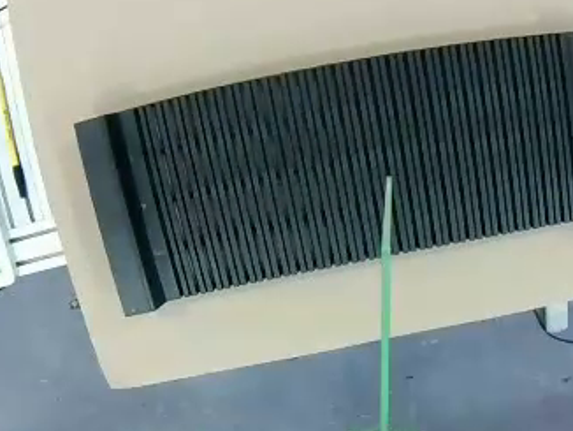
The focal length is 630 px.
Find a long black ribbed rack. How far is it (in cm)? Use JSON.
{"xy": [248, 182], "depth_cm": 53.7}
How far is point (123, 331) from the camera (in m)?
0.592
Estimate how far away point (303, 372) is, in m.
1.627
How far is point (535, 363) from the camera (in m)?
1.690
